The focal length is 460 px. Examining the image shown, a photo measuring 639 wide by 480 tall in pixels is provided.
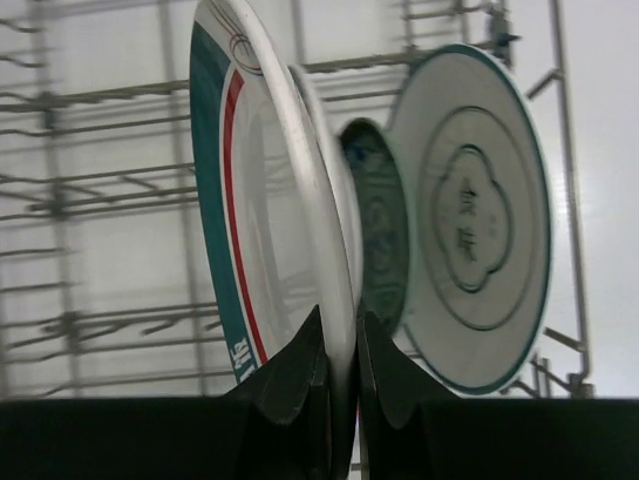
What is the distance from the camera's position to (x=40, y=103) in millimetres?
426

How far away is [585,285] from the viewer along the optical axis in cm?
38.1

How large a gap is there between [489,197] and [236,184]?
13.7 cm

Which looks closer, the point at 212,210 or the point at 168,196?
the point at 212,210

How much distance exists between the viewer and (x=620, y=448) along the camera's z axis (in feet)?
0.098

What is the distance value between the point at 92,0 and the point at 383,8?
261 millimetres

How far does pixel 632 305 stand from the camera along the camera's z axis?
1.236ft

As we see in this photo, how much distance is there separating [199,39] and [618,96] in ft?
1.186

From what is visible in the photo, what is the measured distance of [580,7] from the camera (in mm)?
389

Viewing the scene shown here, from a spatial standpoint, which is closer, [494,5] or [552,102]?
[494,5]

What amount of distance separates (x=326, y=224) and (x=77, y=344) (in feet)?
1.288

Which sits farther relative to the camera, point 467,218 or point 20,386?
point 20,386

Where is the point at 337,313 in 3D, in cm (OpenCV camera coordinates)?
(0.4, 1.8, 10.9)

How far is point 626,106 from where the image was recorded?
1.255ft

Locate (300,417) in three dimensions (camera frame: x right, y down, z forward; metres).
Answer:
(-0.003, 0.027, 0.068)

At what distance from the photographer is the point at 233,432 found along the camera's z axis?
0.039 meters

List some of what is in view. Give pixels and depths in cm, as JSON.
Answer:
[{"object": "blue plate", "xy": [376, 220], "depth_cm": 26.6}, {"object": "banded plate", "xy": [215, 201], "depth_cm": 26.4}, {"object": "centre-pattern plate", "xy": [471, 220], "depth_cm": 26.8}]

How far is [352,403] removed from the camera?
0.108 metres
